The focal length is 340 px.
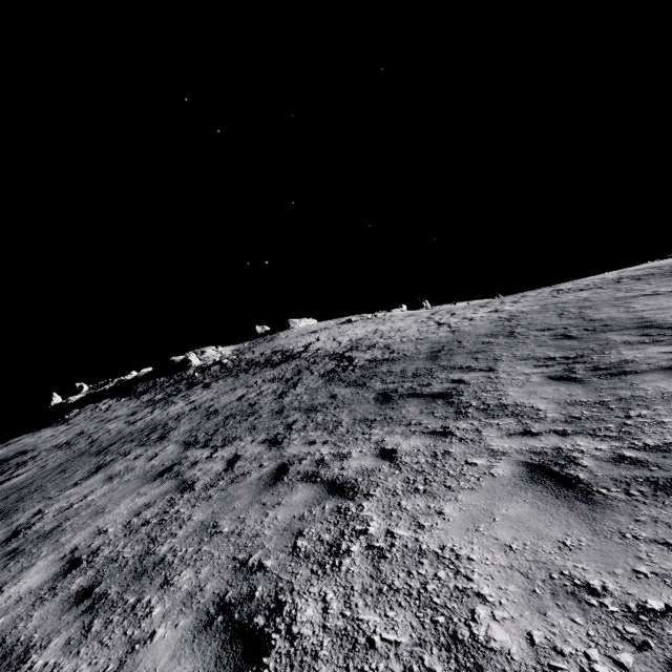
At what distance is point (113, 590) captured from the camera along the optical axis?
370cm

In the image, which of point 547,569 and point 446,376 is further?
point 446,376

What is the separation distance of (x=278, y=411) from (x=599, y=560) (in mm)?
9870

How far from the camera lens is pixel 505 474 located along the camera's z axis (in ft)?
12.3

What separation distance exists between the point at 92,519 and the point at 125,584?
3626 mm

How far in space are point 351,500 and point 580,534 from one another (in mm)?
2295

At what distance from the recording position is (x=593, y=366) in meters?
6.96

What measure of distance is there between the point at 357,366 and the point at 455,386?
6.82 metres

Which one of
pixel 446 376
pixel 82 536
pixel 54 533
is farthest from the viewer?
pixel 446 376

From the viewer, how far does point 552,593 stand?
2.09 meters

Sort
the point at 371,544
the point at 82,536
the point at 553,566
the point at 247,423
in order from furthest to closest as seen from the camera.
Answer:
the point at 247,423 → the point at 82,536 → the point at 371,544 → the point at 553,566

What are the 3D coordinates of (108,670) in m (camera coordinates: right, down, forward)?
(-1.72, 2.53, 2.54)

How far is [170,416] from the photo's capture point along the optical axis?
16.0 metres

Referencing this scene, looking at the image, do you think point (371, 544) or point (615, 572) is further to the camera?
point (371, 544)

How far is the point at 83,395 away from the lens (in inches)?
2110

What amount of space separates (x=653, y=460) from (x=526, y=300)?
19691 mm

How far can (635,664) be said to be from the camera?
1602mm

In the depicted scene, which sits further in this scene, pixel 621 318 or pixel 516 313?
pixel 516 313

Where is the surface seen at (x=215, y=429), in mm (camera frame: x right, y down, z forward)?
(-4087, 3195, 11422)

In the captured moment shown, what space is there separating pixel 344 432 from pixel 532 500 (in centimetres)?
459

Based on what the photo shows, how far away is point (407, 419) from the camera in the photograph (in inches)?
275

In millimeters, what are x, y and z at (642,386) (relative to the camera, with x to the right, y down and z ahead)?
(4733, 787, 5195)

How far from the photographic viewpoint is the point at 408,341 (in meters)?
16.9
